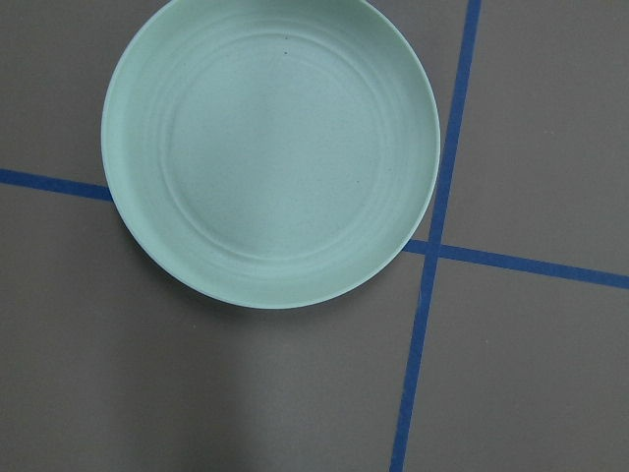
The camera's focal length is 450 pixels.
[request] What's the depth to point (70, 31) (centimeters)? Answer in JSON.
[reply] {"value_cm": 31.3}
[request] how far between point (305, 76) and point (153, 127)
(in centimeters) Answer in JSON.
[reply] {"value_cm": 11.1}
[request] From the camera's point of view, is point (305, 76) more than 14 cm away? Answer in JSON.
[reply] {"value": true}
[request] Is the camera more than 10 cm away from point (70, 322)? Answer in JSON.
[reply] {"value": true}
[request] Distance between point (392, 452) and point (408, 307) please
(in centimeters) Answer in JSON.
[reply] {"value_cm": 10.8}
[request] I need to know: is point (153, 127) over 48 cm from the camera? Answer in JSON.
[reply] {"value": false}
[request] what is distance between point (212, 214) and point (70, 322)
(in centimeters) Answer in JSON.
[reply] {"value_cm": 12.5}
